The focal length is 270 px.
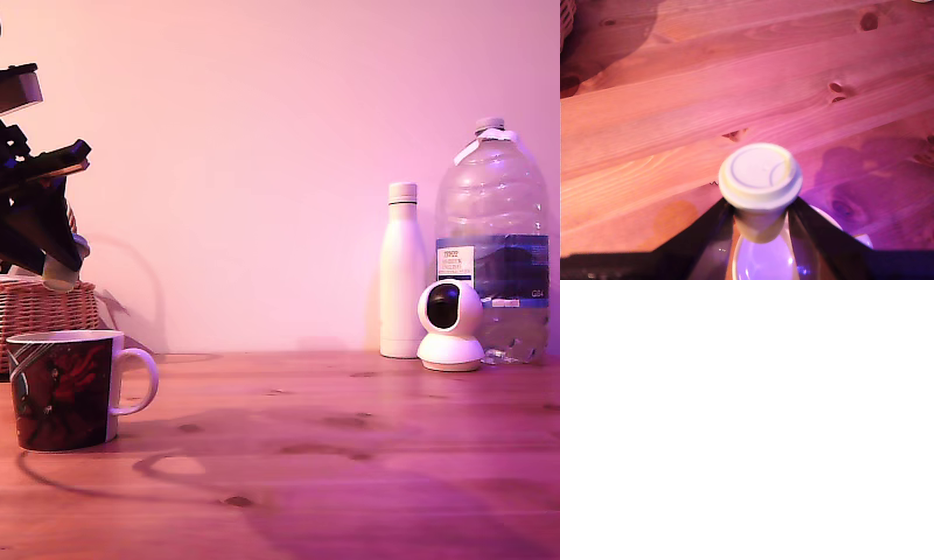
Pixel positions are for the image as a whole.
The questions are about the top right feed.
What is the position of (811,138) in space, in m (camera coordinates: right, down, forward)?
(0.073, -0.002, 0.295)

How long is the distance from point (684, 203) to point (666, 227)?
2.6cm

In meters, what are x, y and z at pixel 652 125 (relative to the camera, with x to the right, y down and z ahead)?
(-0.099, -0.015, 0.281)

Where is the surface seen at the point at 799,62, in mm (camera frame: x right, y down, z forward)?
(68, -99, 340)

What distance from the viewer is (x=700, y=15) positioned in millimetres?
355

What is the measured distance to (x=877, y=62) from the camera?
354mm

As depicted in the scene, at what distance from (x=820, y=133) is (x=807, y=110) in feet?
0.106

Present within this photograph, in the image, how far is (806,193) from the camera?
10.56 inches

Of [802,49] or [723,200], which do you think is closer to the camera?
[723,200]

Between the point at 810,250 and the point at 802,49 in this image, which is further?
the point at 802,49

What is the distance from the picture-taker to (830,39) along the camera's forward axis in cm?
36.4

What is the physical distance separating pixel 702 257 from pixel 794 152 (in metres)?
0.215

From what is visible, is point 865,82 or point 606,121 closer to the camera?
point 606,121

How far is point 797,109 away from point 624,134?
190mm

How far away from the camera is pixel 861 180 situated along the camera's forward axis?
281mm

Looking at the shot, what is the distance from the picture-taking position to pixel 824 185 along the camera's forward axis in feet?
0.899

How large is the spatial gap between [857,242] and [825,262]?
0.043ft

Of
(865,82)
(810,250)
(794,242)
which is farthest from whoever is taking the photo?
(865,82)

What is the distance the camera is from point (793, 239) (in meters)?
0.115

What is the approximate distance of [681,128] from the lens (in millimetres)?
283

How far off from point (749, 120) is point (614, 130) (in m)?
0.141

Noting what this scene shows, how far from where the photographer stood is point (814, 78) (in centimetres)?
33.1

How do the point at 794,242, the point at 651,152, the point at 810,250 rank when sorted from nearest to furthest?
1. the point at 810,250
2. the point at 794,242
3. the point at 651,152
